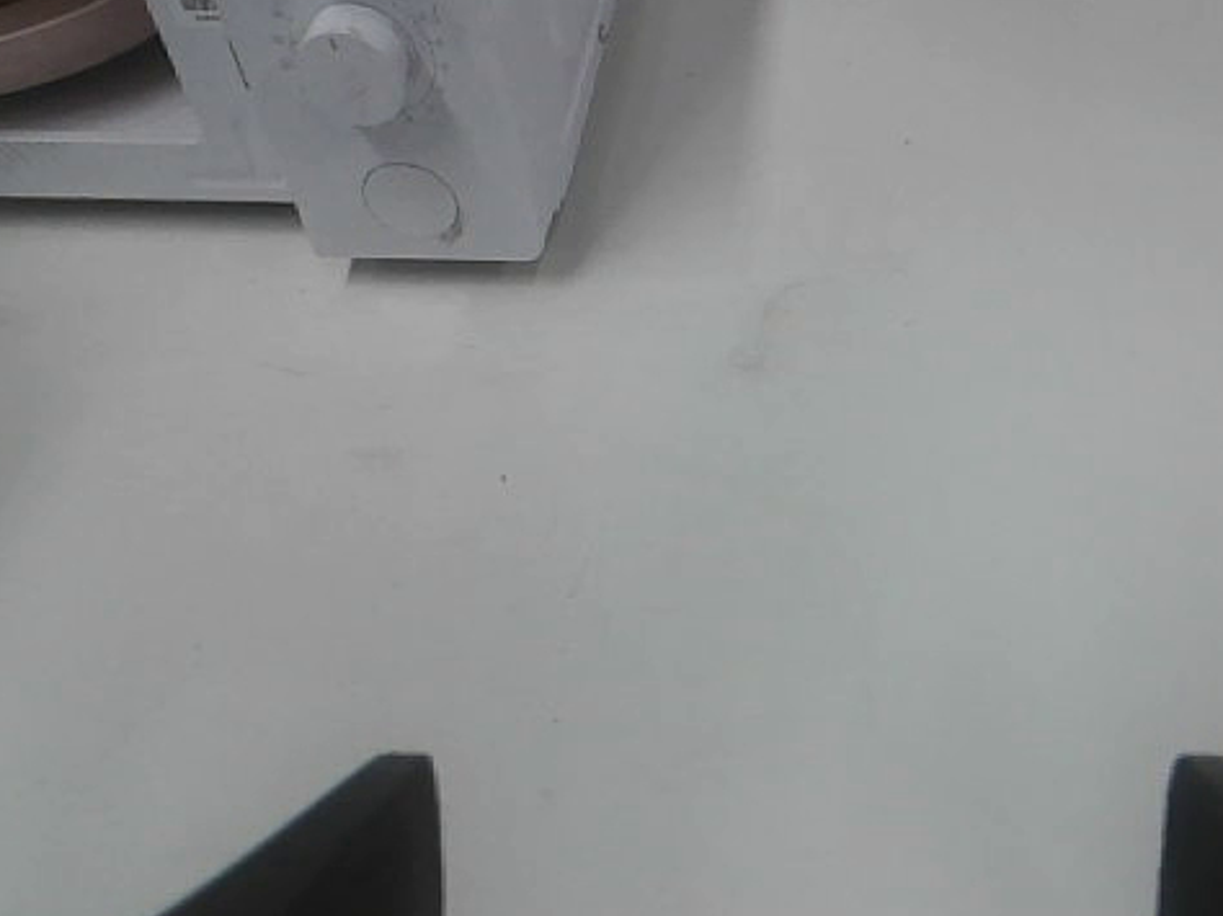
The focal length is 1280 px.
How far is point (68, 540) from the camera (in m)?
0.45
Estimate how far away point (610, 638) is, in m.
0.42
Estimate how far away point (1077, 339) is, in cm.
50.6
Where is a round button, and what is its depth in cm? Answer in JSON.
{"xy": [406, 197], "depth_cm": 49.3}
